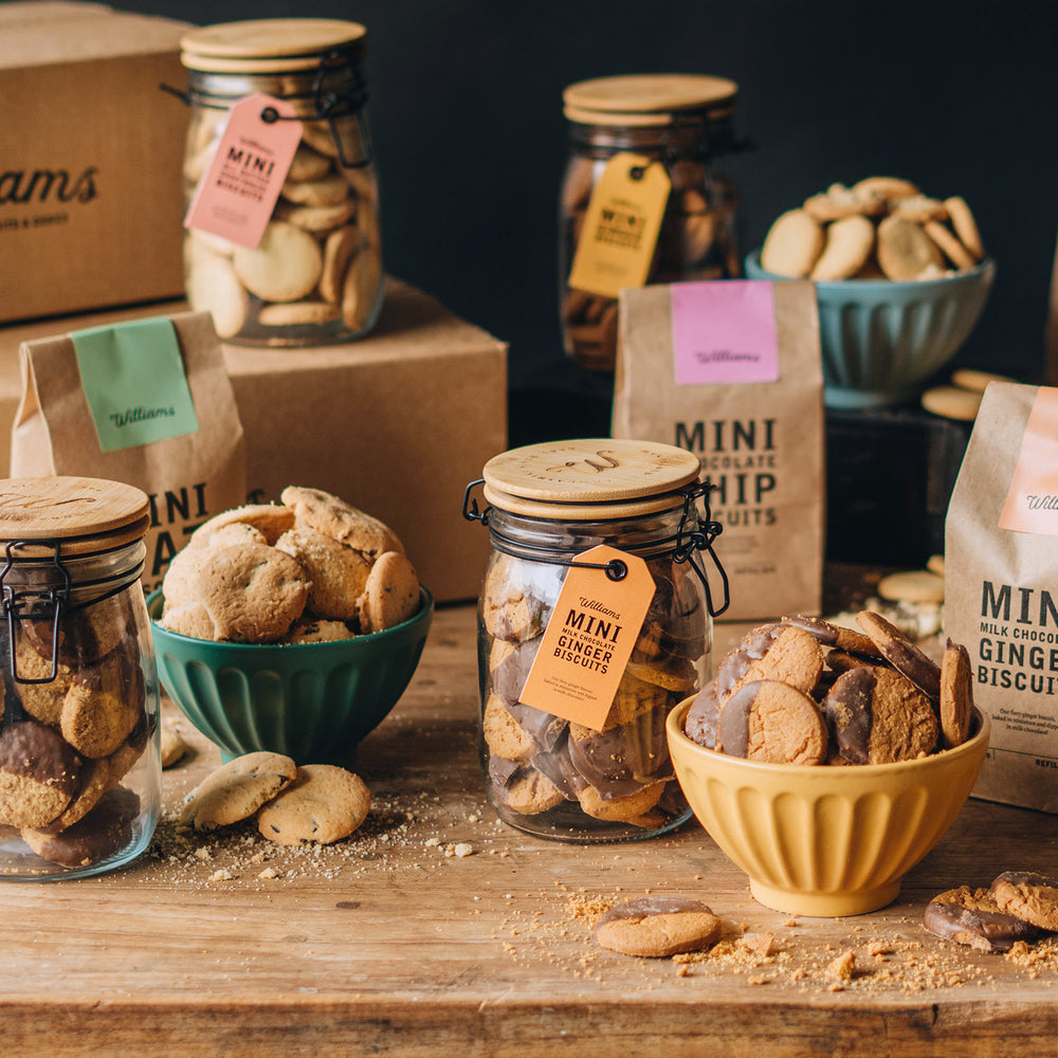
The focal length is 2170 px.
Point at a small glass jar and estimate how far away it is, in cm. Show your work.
Location: (524, 602)
Opposite edges: (581, 840), (600, 440)
Size in the image = √((600 − 581)² + (840 − 440)²) = 400 px
Actual size ≈ 17.1 cm
Depth = focal length × actual size / size in the image = 2170 × 17.1 / 400 = 92.8 cm
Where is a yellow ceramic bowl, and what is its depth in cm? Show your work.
Location: (825, 819)
Opposite edges: (695, 813), (952, 819)
Size in the image = √((952 − 695)² + (819 − 813)²) = 257 px
Actual size ≈ 10.1 cm
Depth = focal length × actual size / size in the image = 2170 × 10.1 / 257 = 85.3 cm
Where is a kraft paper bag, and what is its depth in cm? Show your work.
Location: (739, 422)
Opposite edges: (691, 283), (802, 613)
Size in the image = √((802 − 691)² + (613 − 283)²) = 348 px
Actual size ≈ 18.8 cm
Depth = focal length × actual size / size in the image = 2170 × 18.8 / 348 = 117.2 cm
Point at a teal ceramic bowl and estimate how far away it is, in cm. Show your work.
Location: (289, 688)
Opposite edges: (166, 692), (409, 681)
Size in the image = √((409 − 166)² + (692 − 681)²) = 243 px
Actual size ≈ 11.0 cm
Depth = focal length × actual size / size in the image = 2170 × 11.0 / 243 = 98.2 cm
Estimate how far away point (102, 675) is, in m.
0.90
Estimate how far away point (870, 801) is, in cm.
84.2
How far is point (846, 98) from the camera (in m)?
1.42
